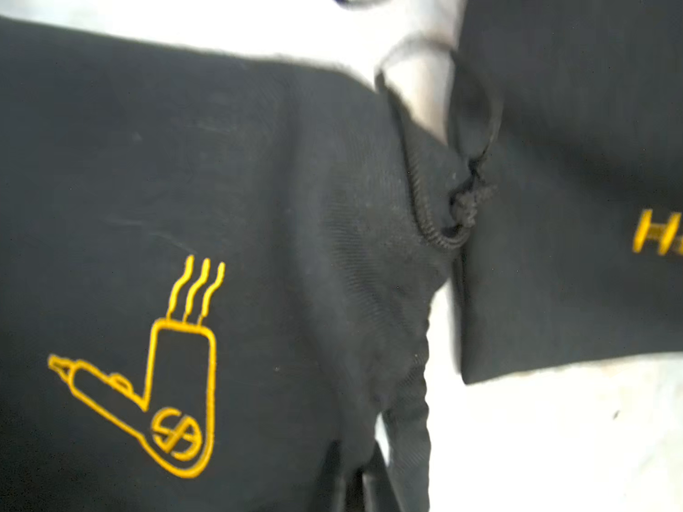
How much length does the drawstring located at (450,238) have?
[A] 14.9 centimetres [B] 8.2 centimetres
[B] 8.2 centimetres
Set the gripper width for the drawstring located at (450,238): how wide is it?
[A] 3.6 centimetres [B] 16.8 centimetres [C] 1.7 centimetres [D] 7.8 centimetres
[A] 3.6 centimetres
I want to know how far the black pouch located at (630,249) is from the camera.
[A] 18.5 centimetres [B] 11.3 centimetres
[B] 11.3 centimetres
